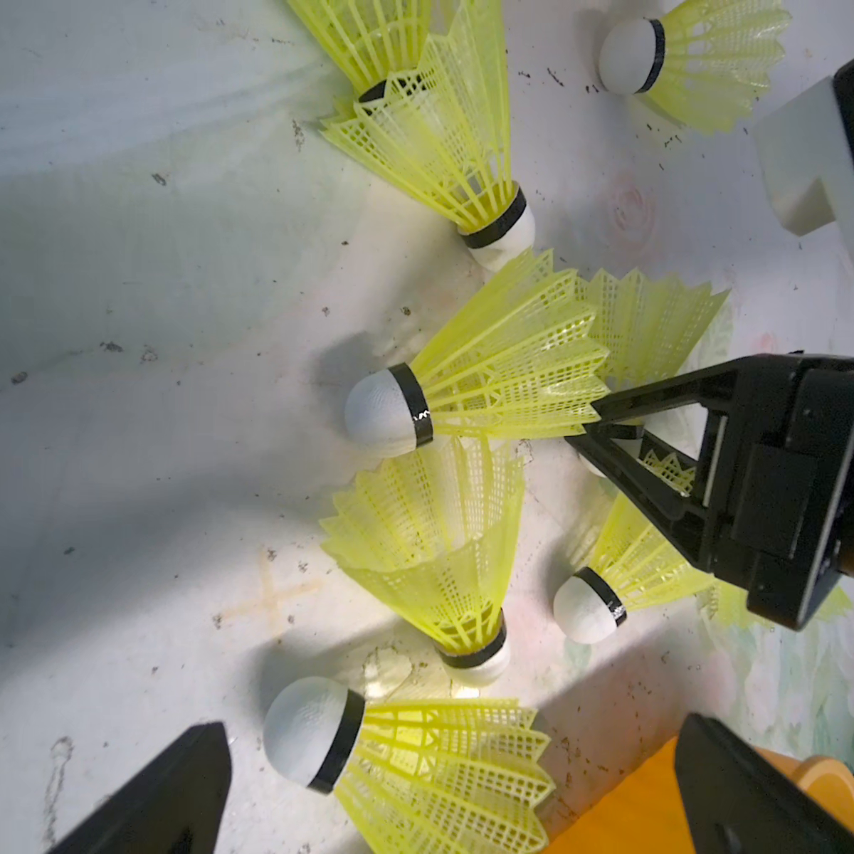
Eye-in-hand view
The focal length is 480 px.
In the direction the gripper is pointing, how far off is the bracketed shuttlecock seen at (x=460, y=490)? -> 9.1 centimetres along the approach axis.
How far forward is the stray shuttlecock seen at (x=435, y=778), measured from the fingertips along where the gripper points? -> Close to 2.1 centimetres.
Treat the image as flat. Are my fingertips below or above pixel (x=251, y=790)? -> The fingertips appear above pixel (x=251, y=790) in the image.
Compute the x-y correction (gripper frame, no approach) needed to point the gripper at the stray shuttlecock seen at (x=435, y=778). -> Move the gripper 0.5 centimetres left and 5.3 centimetres down.
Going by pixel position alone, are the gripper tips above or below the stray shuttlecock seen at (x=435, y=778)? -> In the photo, the gripper tips are above the stray shuttlecock seen at (x=435, y=778).
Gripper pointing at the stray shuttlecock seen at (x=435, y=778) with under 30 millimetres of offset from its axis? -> nope
